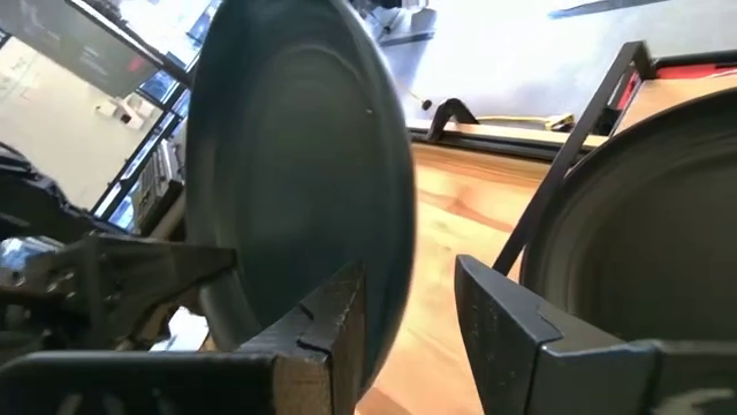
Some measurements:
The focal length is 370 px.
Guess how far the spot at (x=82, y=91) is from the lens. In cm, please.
255.2 centimeters
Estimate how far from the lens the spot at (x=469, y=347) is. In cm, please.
9.1 centimeters
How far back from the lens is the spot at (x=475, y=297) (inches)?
3.4 inches
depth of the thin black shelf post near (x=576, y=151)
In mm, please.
218 millimeters
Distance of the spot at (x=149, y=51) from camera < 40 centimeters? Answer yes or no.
no
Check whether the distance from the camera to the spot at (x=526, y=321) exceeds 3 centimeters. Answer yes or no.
yes
